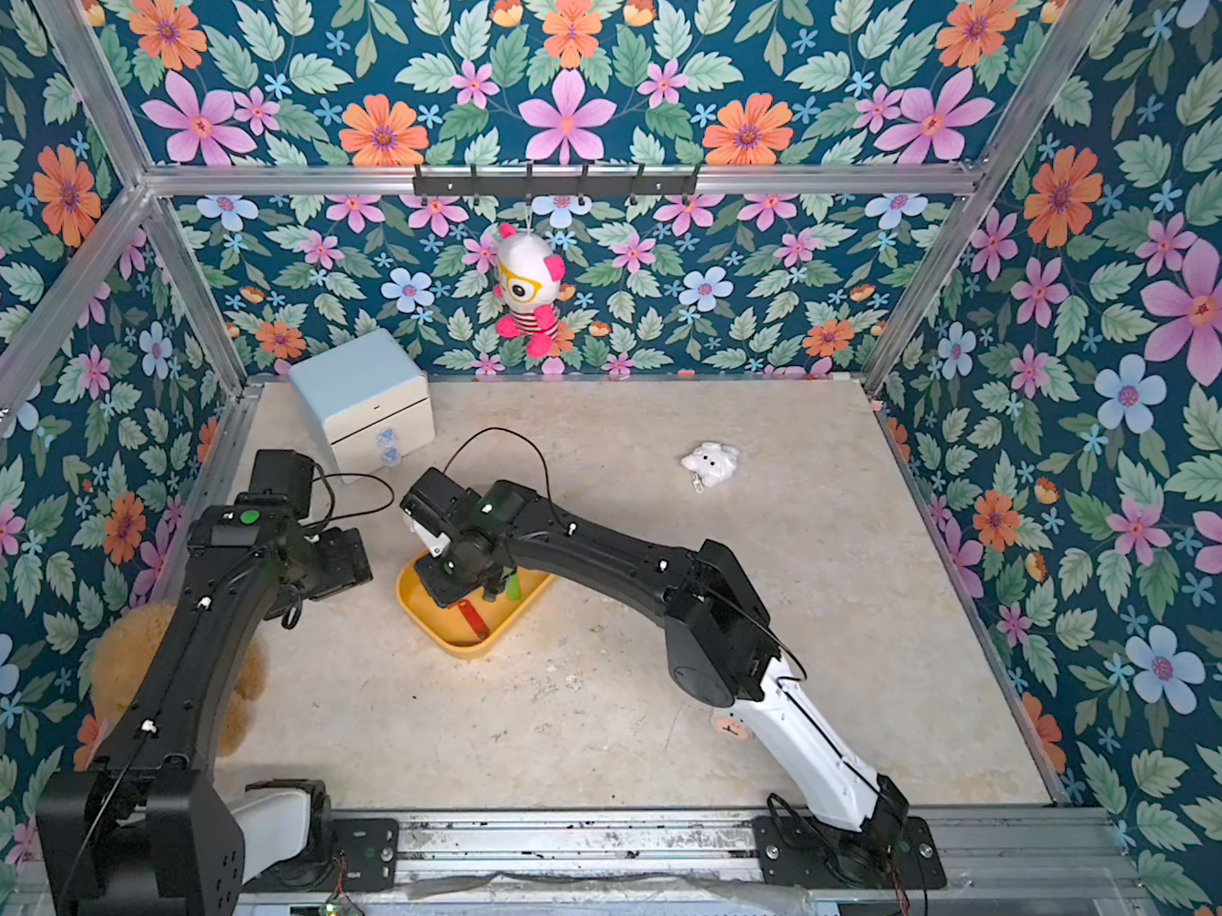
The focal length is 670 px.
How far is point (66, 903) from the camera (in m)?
0.403
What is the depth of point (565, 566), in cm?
64.0
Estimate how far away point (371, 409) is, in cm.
99.8
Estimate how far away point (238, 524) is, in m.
0.563
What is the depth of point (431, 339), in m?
1.205
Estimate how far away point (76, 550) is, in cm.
86.6
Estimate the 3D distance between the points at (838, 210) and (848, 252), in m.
0.084
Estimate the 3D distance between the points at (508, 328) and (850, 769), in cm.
76.4
